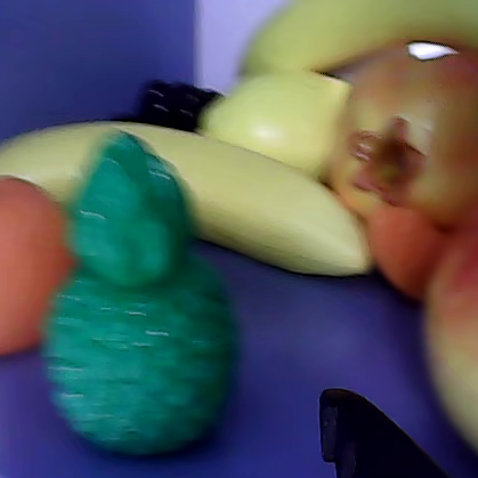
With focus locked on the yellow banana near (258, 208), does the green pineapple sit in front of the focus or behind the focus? In front of the focus.
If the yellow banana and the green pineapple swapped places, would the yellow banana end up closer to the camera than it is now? Yes.
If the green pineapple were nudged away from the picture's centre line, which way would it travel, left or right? Left.
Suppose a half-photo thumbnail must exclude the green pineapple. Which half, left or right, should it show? Right.
